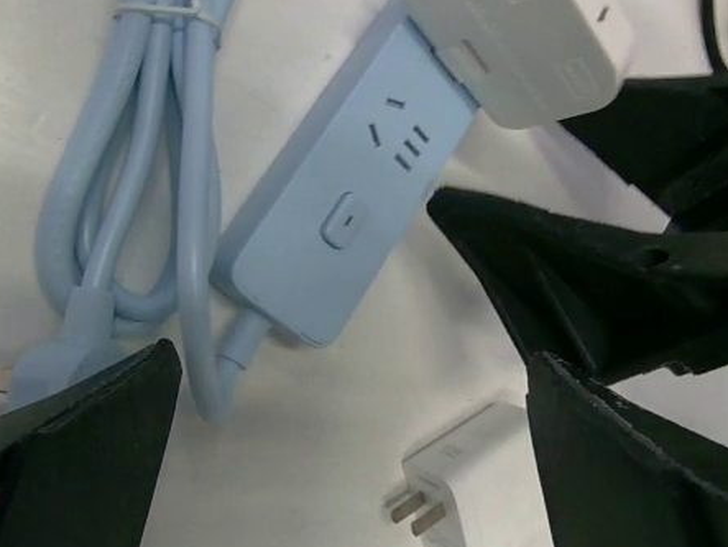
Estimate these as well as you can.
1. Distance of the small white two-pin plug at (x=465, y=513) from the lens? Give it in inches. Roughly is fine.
9 in
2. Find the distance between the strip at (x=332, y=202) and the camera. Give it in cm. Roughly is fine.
20 cm
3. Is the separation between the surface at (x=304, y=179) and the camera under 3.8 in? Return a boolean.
false
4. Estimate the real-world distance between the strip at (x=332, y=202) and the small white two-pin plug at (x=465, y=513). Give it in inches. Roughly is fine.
5 in
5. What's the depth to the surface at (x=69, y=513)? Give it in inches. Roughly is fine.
4 in
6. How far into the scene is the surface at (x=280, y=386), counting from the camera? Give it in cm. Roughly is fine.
23 cm
